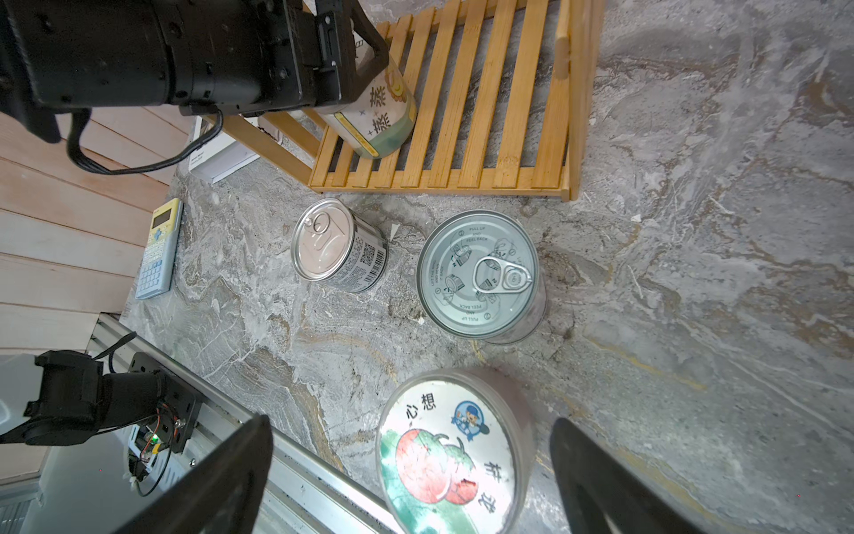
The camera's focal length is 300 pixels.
Input: to point at the tomato jar at (446, 455) how must the gripper move in left right and up down
A) right: 0.7 inches and down: 2.7 inches
B) right: 0.7 inches and up: 2.7 inches
Output: A)
Input: is the sun jar at (376, 118) left of the jaws
A) No
B) Yes
Output: B)
Input: Distance the end effector must still advance to draw even with the sun jar at (376, 118)?
A) 3.2 inches
B) 9.4 inches
C) 5.5 inches
Output: B)
Input: For this image, determine the depth of the tomato jar at (446, 455).
A) 6.3 inches
B) 12.7 inches
C) 52.4 inches
D) 25.8 inches
Output: A)
